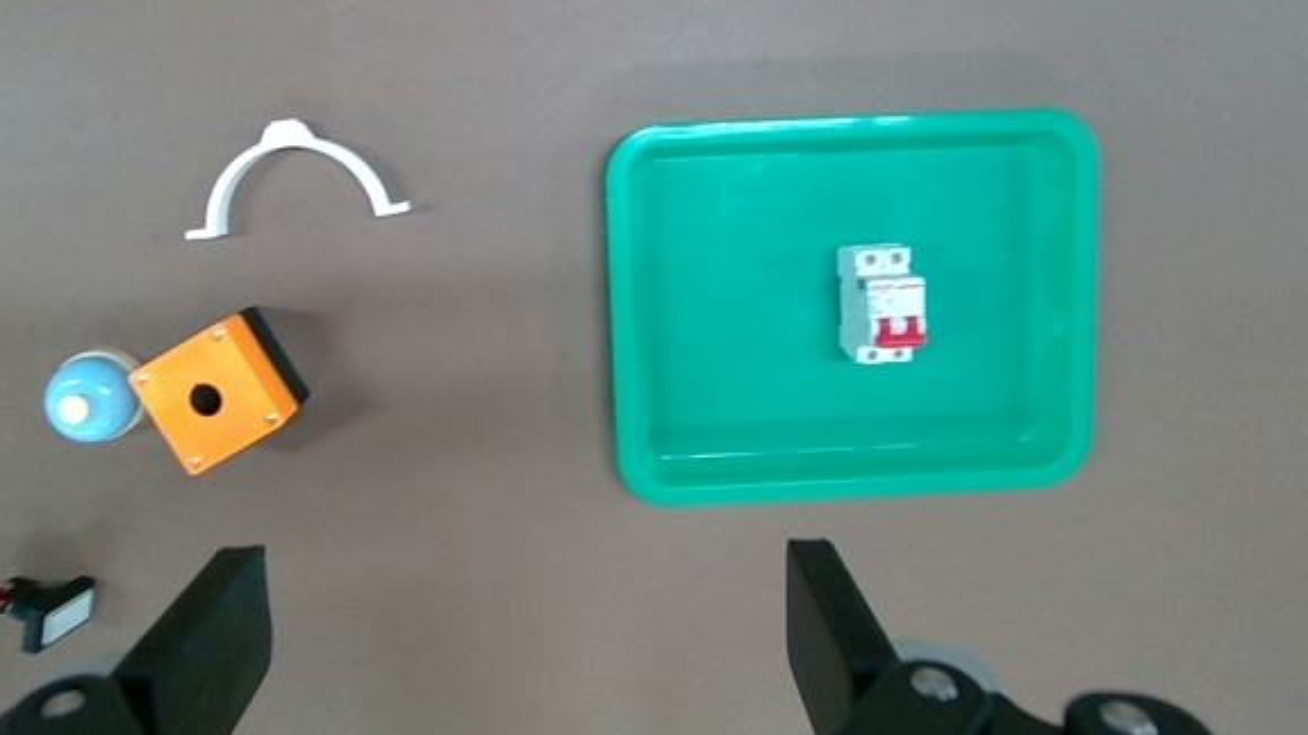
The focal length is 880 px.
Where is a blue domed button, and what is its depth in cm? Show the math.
Pixel: (92, 406)
Endpoints: (93, 351), (93, 440)
Size in the image = 440 - 351 = 89 px
Actual size ≈ 6.0 cm
Distance = focal length · actual size / size in the image = 880 · 6.0 / 89 = 59.3 cm
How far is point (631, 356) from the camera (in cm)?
59.8
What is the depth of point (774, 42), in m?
0.605
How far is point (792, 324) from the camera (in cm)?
62.6
